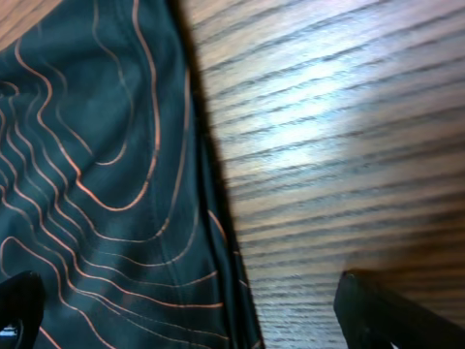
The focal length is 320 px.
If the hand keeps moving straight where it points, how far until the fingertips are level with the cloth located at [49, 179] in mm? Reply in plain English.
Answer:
For the fingertips to be even with the cloth, the arm must advance 58 millimeters.
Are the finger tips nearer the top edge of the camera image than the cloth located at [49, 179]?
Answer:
No.
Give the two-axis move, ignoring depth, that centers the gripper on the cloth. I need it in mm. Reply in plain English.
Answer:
Before approaching the cloth, the arm must first move 65 millimeters to the left and 8 millimeters up.
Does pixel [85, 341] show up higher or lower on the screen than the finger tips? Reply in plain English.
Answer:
Pixel [85, 341] is lower in the frame.
